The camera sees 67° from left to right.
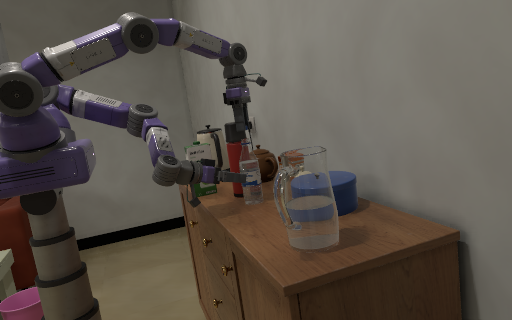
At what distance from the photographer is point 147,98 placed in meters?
3.511

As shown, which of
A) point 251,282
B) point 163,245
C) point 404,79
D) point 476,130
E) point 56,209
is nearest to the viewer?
point 476,130

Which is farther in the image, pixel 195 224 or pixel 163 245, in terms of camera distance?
pixel 163 245

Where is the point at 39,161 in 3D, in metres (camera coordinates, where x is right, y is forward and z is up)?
(-0.534, 0.948, -0.004)

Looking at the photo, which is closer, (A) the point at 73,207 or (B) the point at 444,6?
(B) the point at 444,6

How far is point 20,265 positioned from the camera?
2.479 metres

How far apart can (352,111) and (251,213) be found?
0.429m

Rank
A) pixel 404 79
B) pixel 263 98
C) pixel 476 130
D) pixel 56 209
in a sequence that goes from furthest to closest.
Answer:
1. pixel 263 98
2. pixel 56 209
3. pixel 404 79
4. pixel 476 130

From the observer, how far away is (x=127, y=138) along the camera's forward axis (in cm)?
349.7

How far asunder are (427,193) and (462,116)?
0.215 metres

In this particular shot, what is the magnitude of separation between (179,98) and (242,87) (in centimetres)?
252.8

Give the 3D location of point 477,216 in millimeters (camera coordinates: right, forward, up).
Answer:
(458, 795, -117)

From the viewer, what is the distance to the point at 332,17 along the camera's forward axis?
1.151 m

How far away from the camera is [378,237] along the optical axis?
84.9 cm

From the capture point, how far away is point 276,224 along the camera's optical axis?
1028mm

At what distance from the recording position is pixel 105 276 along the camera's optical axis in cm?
283.2

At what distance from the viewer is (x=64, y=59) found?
924 millimetres

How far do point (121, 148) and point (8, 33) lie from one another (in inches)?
49.98

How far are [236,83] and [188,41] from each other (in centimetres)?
19.4

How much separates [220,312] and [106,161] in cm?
238.9

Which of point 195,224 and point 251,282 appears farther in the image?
point 195,224

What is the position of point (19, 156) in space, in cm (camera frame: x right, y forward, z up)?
(-57.1, 92.8, 0.8)

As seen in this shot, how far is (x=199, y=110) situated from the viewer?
3.221 metres
